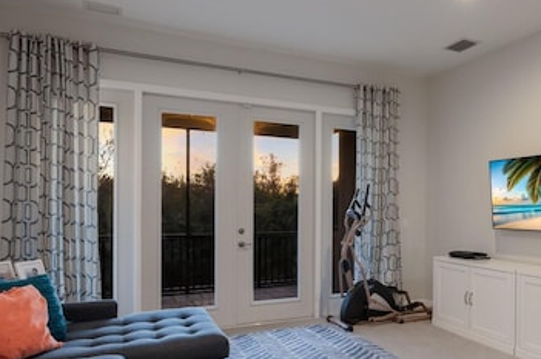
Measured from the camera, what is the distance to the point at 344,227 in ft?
17.1

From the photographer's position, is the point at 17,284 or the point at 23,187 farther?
the point at 23,187

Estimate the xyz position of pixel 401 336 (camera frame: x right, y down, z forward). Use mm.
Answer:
(1270, 1524, 4229)

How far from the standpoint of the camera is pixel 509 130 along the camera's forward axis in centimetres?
433

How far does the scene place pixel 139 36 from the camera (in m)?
4.66

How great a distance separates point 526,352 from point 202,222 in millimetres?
3231

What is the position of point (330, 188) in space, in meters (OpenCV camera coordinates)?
(0.70, 0.11, 5.19)

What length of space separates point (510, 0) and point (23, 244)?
436cm

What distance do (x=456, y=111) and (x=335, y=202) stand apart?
5.78 ft

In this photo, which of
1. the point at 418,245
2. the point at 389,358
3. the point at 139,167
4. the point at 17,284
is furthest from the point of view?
the point at 418,245

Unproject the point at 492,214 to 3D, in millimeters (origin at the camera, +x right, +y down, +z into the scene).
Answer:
(2273, 359, 4388)

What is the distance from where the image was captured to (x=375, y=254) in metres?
5.18

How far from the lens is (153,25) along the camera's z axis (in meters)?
4.56

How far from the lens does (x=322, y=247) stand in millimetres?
5144

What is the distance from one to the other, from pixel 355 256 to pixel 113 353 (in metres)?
2.97

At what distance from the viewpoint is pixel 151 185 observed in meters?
4.65

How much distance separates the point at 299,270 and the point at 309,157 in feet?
4.13

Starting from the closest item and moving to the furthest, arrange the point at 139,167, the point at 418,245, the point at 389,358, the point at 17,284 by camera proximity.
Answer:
1. the point at 17,284
2. the point at 389,358
3. the point at 139,167
4. the point at 418,245

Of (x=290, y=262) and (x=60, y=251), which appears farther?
(x=290, y=262)

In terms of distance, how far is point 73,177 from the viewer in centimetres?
426

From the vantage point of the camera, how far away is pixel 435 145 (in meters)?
5.44

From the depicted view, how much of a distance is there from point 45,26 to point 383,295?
400 centimetres

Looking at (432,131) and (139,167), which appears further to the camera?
(432,131)
